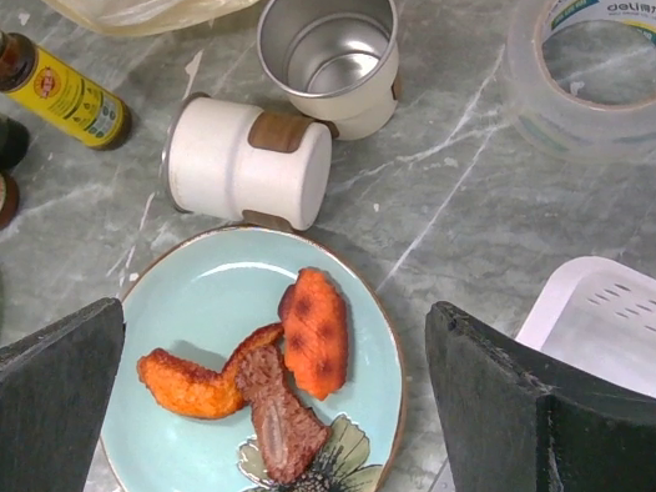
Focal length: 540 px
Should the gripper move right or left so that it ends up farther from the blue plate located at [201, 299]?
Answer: Right.
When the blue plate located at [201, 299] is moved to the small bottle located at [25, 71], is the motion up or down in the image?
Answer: Up.
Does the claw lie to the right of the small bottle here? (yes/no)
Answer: Yes.
